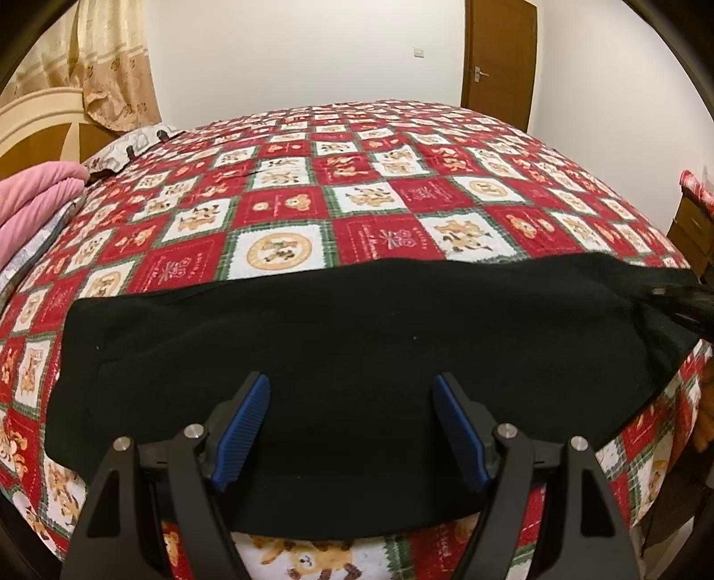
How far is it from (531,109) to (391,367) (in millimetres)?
3382

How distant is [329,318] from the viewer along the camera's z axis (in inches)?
5.47

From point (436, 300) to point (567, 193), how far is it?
0.438 meters

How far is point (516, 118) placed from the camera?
76.15 inches

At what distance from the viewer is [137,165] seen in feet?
1.961

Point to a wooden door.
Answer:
(499, 53)

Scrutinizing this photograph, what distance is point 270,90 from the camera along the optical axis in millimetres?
1579

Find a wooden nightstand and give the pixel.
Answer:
(691, 222)

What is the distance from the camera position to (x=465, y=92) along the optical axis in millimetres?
1780

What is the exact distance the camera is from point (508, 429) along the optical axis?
0.068 m

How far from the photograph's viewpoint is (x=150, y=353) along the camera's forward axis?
0.402 ft

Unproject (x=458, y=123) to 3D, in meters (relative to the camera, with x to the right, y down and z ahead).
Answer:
(0.364, -0.597, 0.707)

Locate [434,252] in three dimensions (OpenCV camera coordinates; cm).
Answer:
(7.2, -4.3, 21.7)

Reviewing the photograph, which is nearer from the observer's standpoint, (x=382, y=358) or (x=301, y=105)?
(x=382, y=358)

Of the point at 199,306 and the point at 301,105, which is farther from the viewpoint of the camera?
the point at 301,105

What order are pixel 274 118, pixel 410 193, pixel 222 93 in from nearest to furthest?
pixel 410 193
pixel 274 118
pixel 222 93

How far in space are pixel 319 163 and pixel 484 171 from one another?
262mm

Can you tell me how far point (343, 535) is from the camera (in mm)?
75

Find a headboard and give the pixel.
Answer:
[40,130]

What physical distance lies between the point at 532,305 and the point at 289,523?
6.72 inches

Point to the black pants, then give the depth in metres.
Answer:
(357,348), 0.129 metres
